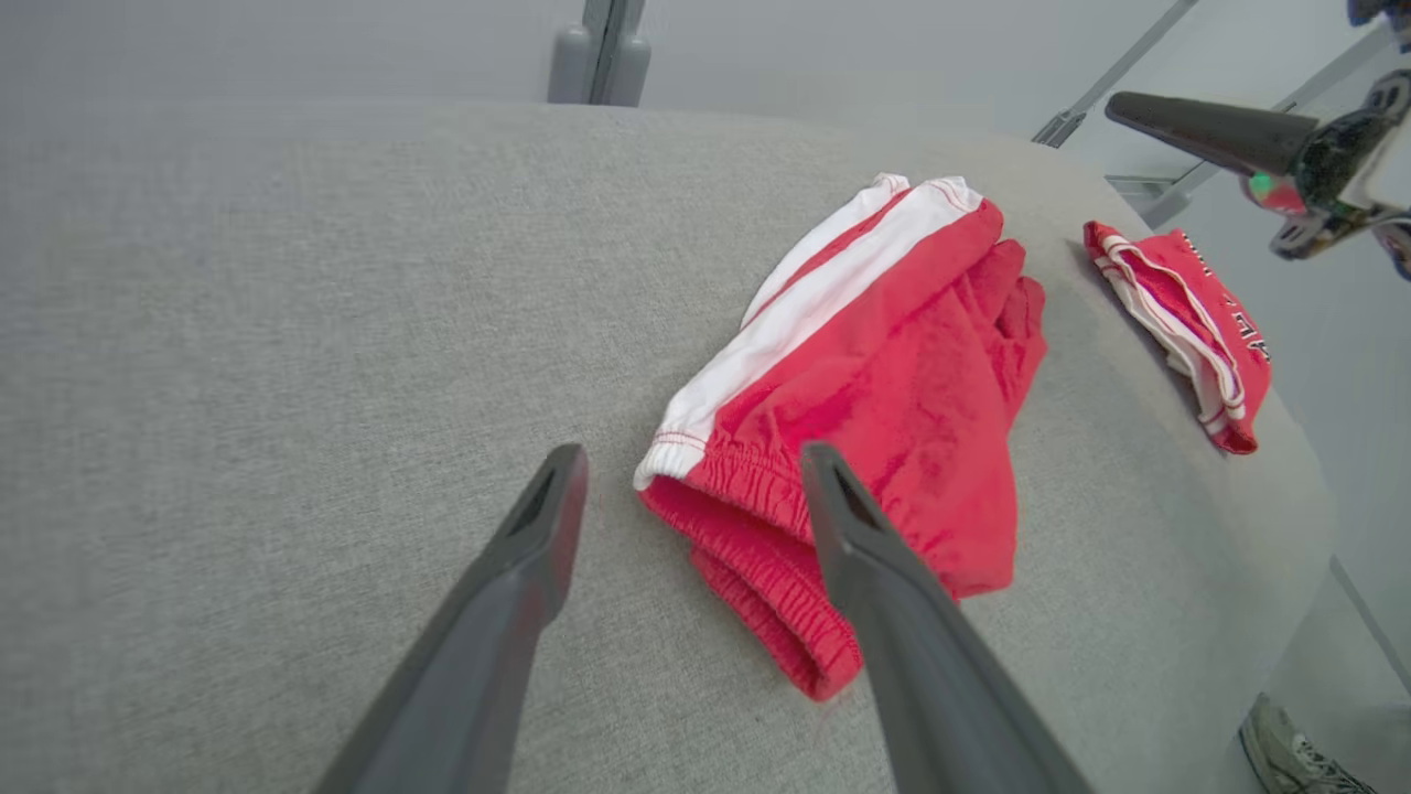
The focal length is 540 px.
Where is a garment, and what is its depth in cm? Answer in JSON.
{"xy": [883, 376], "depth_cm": 24.0}
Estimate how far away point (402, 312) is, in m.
0.209
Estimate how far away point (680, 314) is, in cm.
25.6
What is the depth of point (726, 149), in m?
0.351
